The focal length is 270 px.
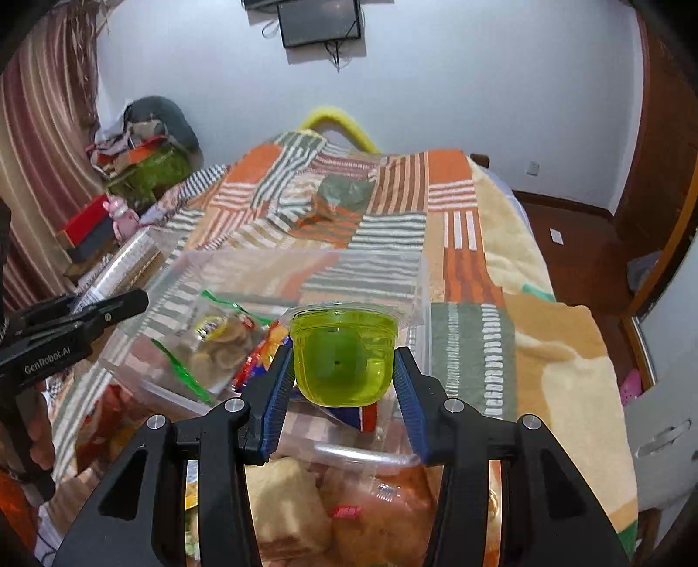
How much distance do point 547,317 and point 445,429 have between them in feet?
0.82

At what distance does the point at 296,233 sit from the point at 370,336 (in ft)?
1.30

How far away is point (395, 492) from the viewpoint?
140 mm

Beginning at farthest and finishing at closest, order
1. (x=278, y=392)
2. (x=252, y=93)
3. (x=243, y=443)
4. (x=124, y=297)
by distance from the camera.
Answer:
(x=252, y=93) → (x=124, y=297) → (x=278, y=392) → (x=243, y=443)

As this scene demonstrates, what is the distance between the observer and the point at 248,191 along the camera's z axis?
617 millimetres

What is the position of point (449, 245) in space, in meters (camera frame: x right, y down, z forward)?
(0.172, -0.071, 0.404)

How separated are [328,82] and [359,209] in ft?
3.62

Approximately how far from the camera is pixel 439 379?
7.86 inches

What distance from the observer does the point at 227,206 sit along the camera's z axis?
1.964 feet

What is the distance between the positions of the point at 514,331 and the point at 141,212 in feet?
6.01

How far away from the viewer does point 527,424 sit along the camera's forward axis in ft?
0.20

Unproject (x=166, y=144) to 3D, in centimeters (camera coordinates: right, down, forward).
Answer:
(-110.3, -91.6, 125.8)

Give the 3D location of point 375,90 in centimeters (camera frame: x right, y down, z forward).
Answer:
(18.2, -104.2, 112.9)

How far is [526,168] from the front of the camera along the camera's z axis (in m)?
1.26

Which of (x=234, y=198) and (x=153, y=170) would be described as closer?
(x=234, y=198)

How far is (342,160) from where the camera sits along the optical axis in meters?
0.69

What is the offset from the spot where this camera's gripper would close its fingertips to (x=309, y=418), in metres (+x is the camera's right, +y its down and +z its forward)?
(-0.025, 0.063, 0.061)

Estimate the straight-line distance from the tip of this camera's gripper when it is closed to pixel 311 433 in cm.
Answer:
9.1

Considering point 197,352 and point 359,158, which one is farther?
point 359,158

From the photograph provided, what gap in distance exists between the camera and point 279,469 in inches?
5.10

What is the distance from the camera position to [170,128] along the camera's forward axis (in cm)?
120.5

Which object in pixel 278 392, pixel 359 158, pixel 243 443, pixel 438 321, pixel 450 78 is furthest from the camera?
pixel 450 78

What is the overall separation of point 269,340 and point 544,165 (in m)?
1.86

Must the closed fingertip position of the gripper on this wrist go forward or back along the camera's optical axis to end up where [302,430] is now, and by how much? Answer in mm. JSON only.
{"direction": "forward", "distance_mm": 54}

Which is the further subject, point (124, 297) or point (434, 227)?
point (434, 227)

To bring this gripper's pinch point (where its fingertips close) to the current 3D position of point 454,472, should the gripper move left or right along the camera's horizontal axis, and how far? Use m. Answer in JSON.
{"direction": "right", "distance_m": 0.026}

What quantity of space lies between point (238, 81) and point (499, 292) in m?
1.64
